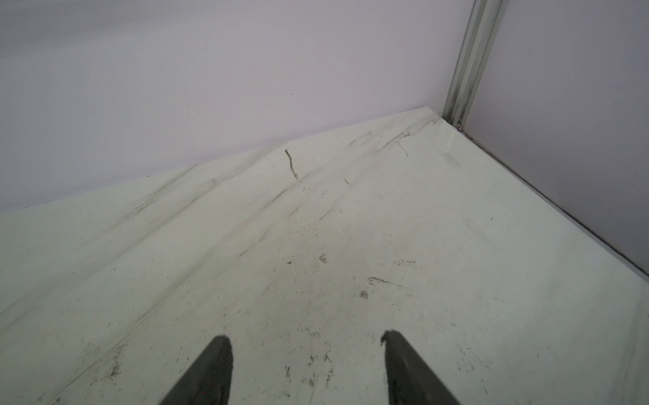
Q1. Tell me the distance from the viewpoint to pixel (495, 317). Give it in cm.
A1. 25.1 cm.

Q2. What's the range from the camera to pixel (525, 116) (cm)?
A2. 40.7 cm.

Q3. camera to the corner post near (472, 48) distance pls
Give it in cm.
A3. 42.5 cm.

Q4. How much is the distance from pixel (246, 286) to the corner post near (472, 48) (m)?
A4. 0.468 m.

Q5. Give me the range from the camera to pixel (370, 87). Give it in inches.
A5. 16.9 in.

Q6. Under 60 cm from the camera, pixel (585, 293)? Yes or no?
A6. Yes.

